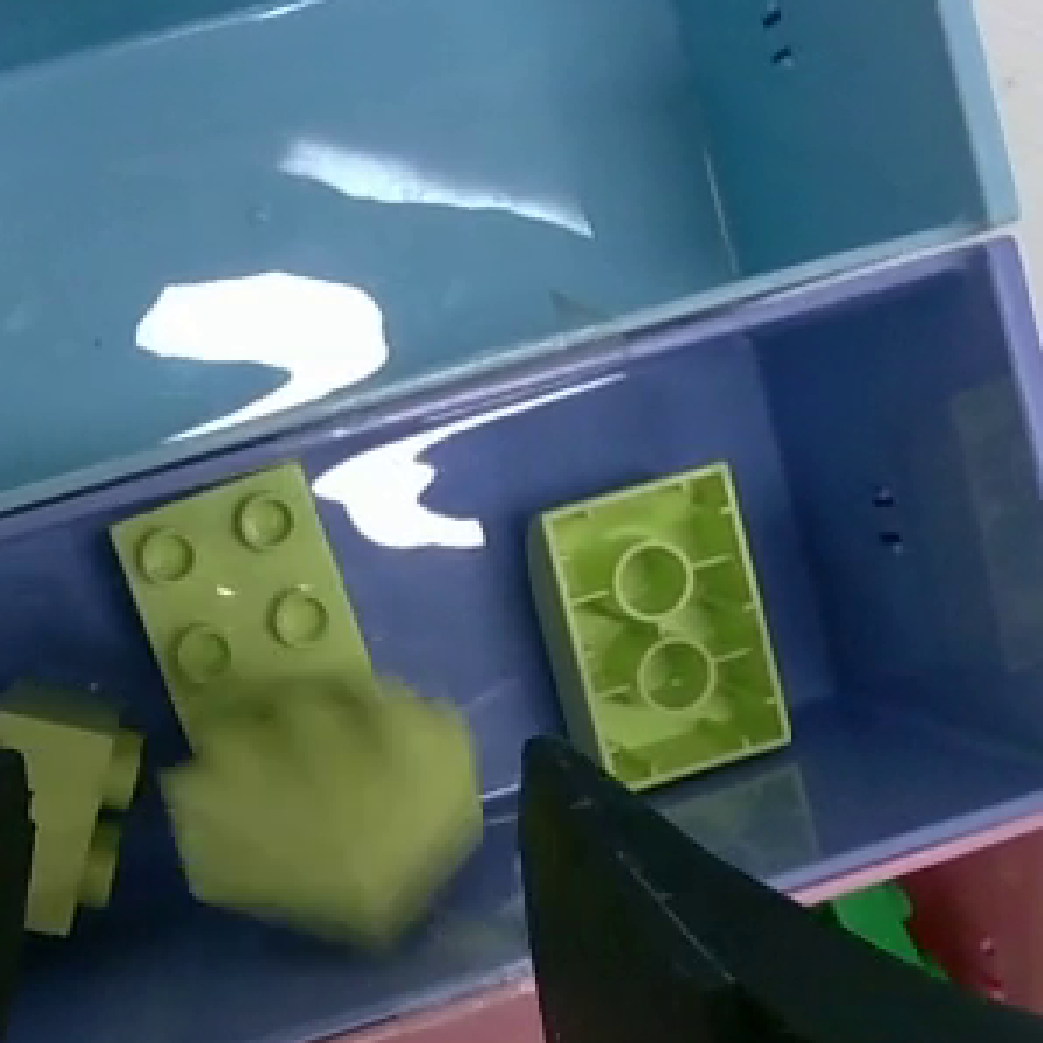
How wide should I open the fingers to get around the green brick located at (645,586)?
1.3in
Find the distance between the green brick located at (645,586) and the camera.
8.8in
